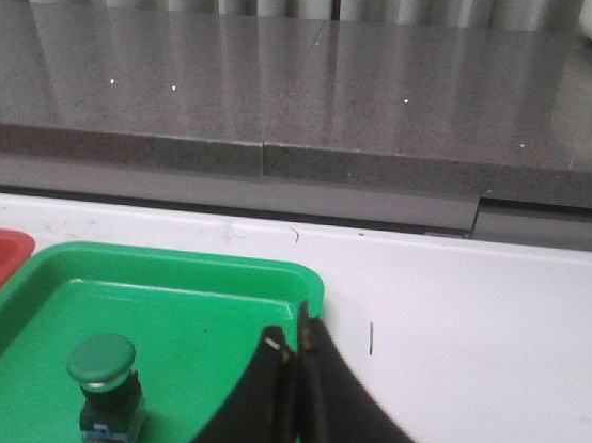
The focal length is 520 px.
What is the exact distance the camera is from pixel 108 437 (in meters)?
0.32

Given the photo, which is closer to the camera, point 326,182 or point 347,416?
point 347,416

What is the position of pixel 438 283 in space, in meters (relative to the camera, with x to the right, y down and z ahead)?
(0.134, 0.058, 0.499)

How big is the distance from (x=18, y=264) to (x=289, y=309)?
0.775 ft

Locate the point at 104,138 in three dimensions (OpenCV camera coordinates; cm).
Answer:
(-20.2, -8.8, 55.2)

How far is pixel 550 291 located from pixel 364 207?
0.20m

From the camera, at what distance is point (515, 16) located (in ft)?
3.48

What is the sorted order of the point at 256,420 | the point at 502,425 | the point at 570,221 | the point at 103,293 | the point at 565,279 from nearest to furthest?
the point at 256,420 → the point at 502,425 → the point at 103,293 → the point at 565,279 → the point at 570,221

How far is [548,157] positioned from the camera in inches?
20.80

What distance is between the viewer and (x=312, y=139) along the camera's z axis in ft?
1.80

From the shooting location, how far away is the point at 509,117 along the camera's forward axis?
0.62 metres

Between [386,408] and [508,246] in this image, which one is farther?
[508,246]

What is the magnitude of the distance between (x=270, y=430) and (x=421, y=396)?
341 mm

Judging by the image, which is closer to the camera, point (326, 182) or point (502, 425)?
point (502, 425)

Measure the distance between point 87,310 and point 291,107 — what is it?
1.076 ft

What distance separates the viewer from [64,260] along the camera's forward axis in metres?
0.47

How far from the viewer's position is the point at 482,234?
568 millimetres

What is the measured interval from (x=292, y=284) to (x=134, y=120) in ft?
0.88

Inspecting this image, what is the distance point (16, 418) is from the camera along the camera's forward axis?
348 millimetres

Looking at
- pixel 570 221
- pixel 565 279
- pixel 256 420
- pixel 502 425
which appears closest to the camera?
pixel 256 420

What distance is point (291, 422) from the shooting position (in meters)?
0.09

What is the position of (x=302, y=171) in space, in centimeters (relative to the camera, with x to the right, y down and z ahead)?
(0.7, -5.2, 54.2)

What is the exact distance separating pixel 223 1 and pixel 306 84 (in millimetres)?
512
